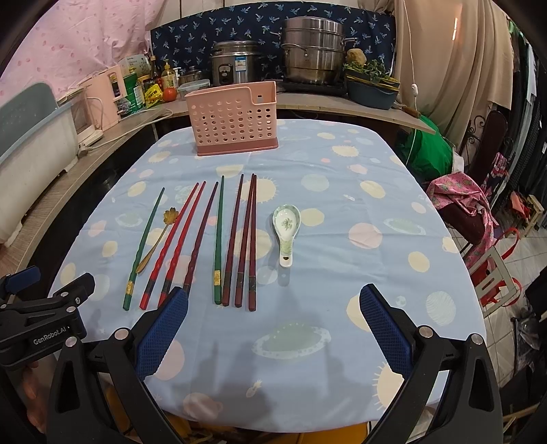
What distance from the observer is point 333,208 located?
30.3 centimetres

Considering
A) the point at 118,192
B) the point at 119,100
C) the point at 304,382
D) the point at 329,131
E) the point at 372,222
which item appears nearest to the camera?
the point at 304,382

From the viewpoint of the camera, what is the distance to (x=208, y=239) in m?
0.272

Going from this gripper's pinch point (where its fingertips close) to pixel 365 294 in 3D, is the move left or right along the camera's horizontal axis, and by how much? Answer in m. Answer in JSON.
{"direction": "right", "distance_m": 0.049}

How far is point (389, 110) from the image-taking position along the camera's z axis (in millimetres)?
701

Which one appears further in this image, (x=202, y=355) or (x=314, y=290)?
(x=314, y=290)

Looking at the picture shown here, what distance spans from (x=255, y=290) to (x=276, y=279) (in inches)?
1.05

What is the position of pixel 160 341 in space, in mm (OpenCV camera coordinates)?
(-50, 49, 74)

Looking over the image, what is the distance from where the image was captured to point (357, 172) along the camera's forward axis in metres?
0.370

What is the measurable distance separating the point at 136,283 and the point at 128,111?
858 mm

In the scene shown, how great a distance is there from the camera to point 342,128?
0.541 meters

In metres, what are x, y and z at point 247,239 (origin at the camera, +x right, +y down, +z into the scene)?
(-0.035, 0.013, 0.271)

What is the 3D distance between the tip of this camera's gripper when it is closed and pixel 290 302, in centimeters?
9.3

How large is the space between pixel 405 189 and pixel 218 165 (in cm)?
36.9

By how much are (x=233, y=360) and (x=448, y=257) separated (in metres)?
0.313

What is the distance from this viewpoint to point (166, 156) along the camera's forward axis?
455 millimetres

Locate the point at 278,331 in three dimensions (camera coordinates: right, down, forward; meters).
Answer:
(0.004, 0.099, 0.191)

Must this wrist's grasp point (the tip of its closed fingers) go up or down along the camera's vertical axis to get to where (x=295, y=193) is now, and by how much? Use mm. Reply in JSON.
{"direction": "up", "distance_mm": 93}

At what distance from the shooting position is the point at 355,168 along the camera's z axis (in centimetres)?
38.0

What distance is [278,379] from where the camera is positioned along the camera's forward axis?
0.158m

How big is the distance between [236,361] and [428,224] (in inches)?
13.13

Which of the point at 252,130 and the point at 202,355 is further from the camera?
the point at 252,130

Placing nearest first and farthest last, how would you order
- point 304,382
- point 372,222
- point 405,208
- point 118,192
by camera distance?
point 304,382
point 372,222
point 405,208
point 118,192

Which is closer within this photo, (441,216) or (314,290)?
(314,290)

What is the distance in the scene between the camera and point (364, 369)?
157 millimetres

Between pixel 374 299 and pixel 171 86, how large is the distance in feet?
4.121

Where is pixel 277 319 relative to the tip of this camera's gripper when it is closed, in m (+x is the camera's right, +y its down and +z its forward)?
(0.001, 0.054, 0.070)
